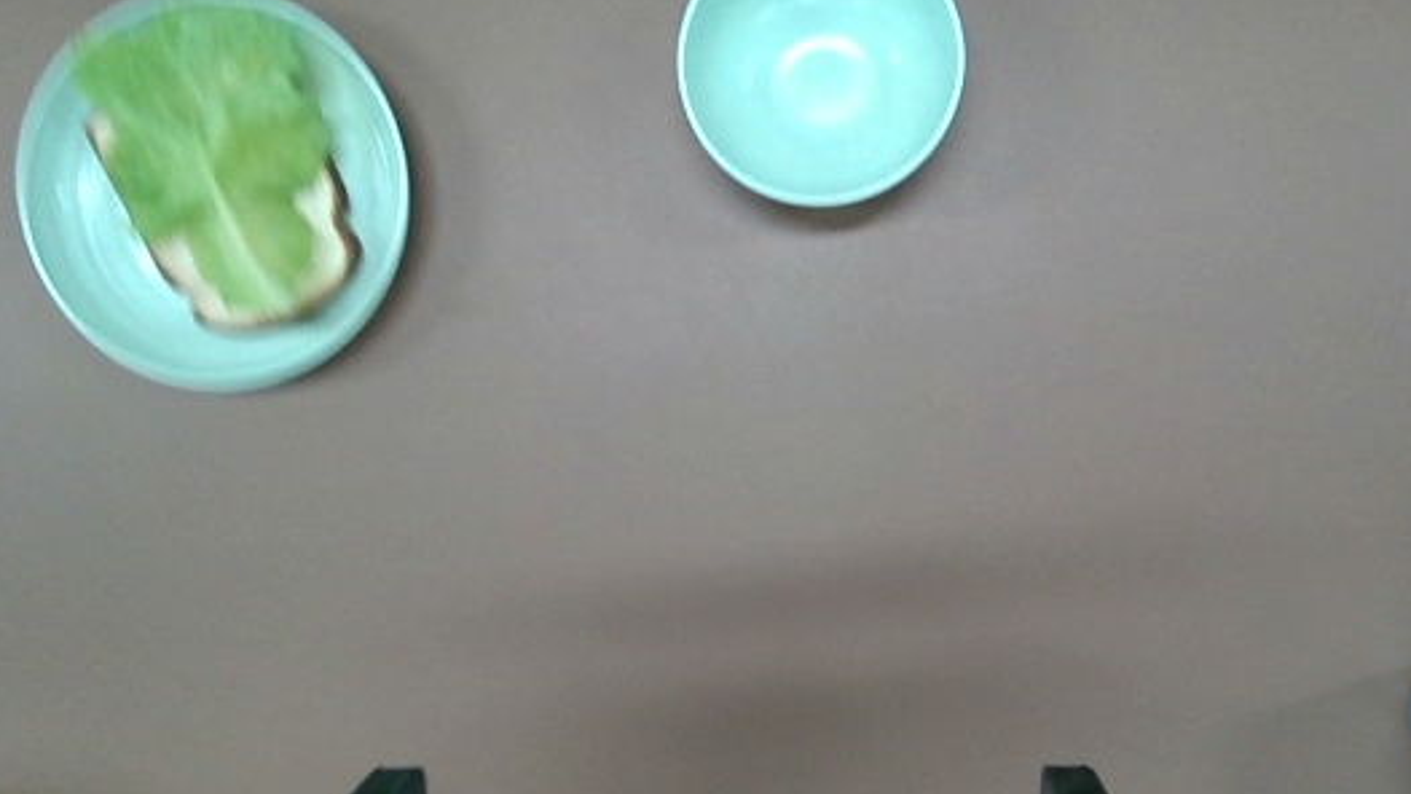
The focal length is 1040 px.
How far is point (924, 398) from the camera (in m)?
0.550
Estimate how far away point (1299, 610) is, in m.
0.551
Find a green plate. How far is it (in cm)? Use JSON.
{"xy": [100, 272], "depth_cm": 54.1}
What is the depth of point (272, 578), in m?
0.560
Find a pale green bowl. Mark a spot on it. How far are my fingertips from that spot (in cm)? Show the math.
Where the fingertips would meet: at (737, 791), depth: about 16.4 cm
Pale green bowl: at (822, 57), depth: about 53.7 cm
Ahead = object depth - fingertip depth = 53.7 - 16.4 = 37.3 cm
Right of the fingertips: about 2.1 cm
Down from the fingertips: about -23.8 cm
Straight-line distance = sqrt(ahead^2 + right^2 + down^2) = sqrt(37.3^2 + 2.1^2 + (-23.8)^2) = 44.3 cm
